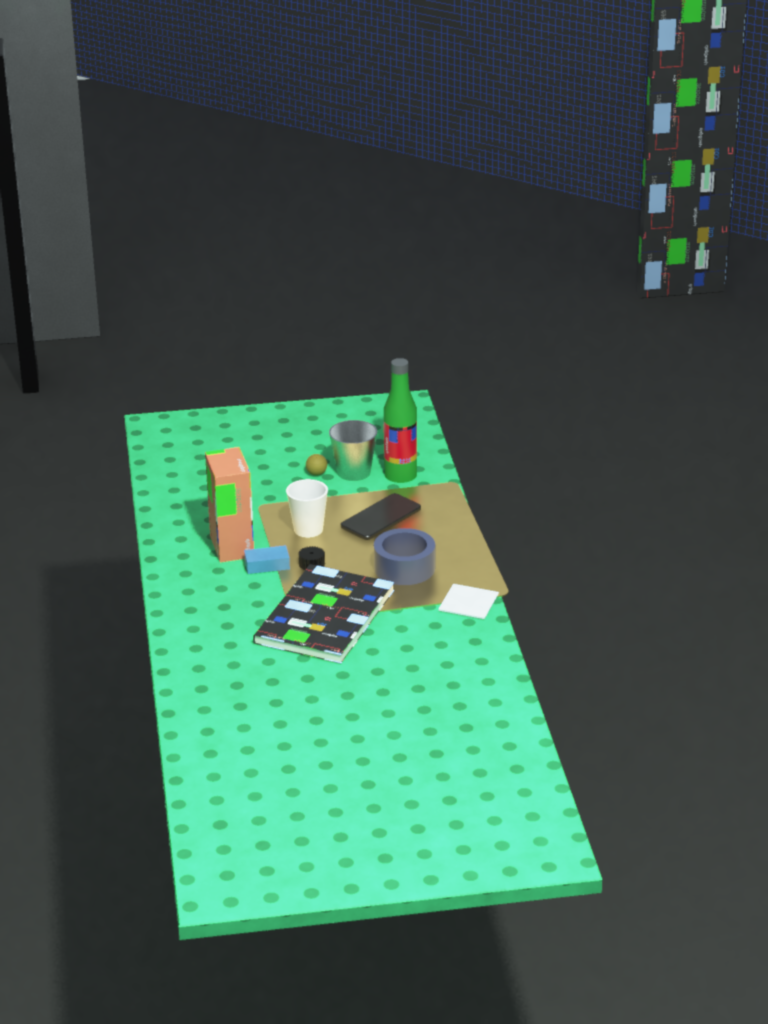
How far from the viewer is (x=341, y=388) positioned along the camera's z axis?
5952 millimetres

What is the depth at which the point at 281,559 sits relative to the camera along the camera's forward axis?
12.265ft

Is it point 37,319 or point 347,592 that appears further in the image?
point 37,319

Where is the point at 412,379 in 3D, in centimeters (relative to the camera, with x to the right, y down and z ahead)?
(7.8, -36.0, 599.2)

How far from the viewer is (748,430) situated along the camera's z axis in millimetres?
5730

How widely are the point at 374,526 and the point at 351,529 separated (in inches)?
1.61

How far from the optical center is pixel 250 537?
3.77 m

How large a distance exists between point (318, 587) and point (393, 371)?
456 mm

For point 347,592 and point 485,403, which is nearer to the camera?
point 347,592

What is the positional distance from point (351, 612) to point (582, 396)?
2.41 m

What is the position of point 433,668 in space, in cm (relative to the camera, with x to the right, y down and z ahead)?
(7.9, 24.9, 350.4)

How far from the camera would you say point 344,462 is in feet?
13.06

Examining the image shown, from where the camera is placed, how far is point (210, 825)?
3.18m

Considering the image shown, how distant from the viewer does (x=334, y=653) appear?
350.9cm

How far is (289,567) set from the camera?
12.302 feet

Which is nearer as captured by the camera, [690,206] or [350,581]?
[350,581]

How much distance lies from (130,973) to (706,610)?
5.486 ft

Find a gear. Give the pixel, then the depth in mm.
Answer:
(311, 557), 3739 mm

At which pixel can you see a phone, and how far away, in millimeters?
[380, 516], 3879 millimeters
